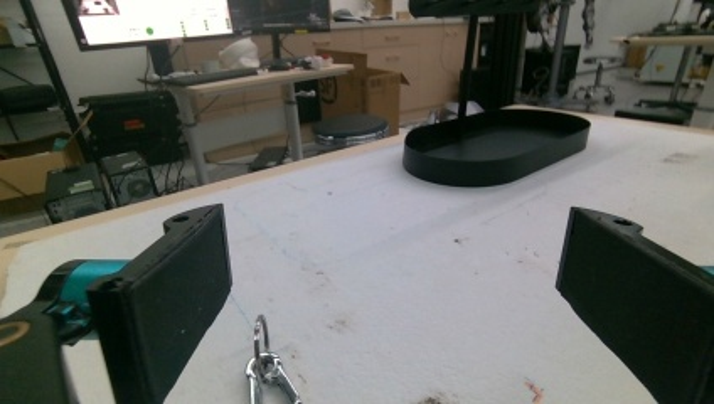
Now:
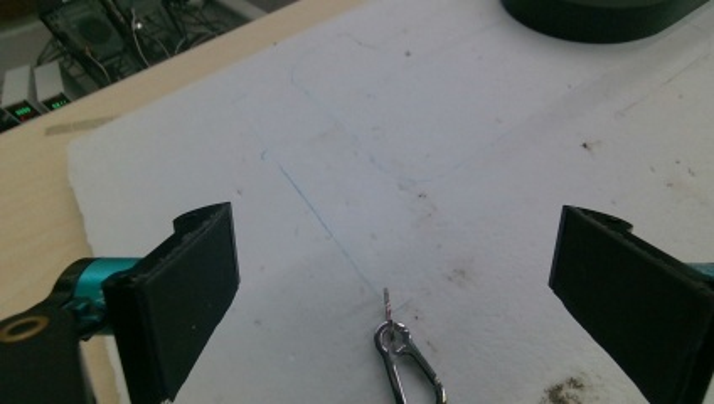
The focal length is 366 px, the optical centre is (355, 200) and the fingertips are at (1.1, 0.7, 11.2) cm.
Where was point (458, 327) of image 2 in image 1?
[330, 362]
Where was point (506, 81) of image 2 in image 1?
[400, 206]
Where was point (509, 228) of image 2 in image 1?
[389, 292]
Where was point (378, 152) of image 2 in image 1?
[290, 247]
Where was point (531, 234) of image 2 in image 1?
[406, 295]
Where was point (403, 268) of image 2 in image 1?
[290, 321]
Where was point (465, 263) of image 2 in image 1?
[347, 316]
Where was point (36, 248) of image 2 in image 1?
out of view
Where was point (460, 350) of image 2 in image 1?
[328, 380]
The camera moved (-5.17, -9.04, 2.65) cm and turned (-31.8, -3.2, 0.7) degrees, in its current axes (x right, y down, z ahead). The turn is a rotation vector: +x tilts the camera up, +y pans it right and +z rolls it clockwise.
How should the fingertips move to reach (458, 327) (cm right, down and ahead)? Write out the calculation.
Same point in image 1: (330, 362)
Lens distortion: small
Without the rotation = (330, 362) rotated by (31.8, 3.2, -0.7) degrees = (353, 149)
Parallax in y = 149 - 327 = -178 px
Pixels from centre = 149 - 200 = -51 px
Depth = (focal length × move down - pixels from centre × move ahead) / parallax = (366 × (-9.04) - (-51) × 2.65) / (-178) = (-3308.64 - (-135.15)) / (-178) = -3173.49 / (-178) = 17.8 cm
Right of the camera = (x - centre x) × depth / focal length = (458 - 355) × 17.8 / 366 = 5.0 cm
Down from the camera = (y - centre y) × depth / focal length = (327 - 200) × 17.8 / 366 = 6.2 cm
From the fingertips = (right, down, depth) - fingertips = (5.0, 6.2, 17.8) - (1.1, 0.7, 11.2) = (3.9, 5.5, 6.6) cm
If I closed now, would that point be between the fingertips? no
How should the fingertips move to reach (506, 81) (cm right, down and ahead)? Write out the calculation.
Same point in image 1: (400, 206)
Lens distortion: small
Without the rotation = (400, 206) rotated by (31.8, 3.2, -0.7) degrees = (429, -21)
Parallax in y = -21 - 81 = -102 px
Pixels from centre = -21 - 200 = -221 px
Depth = (focal length × move down - pixels from centre × move ahead) / parallax = (366 × (-9.04) - (-221) × 2.65) / (-102) = (-3308.64 - (-585.65)) / (-102) = -2722.99 / (-102) = 26.7 cm
Right of the camera = (x - centre x) × depth / focal length = (506 - 355) × 26.7 / 366 = 11.0 cm
Down from the camera = (y - centre y) × depth / focal length = (81 - 200) × 26.7 / 366 = -8.7 cm
From the fingertips = (right, down, depth) - fingertips = (11.0, -8.7, 26.7) - (1.1, 0.7, 11.2) = (9.9, -9.4, 15.5) cm
If I closed now, would that point be between the fingertips? no
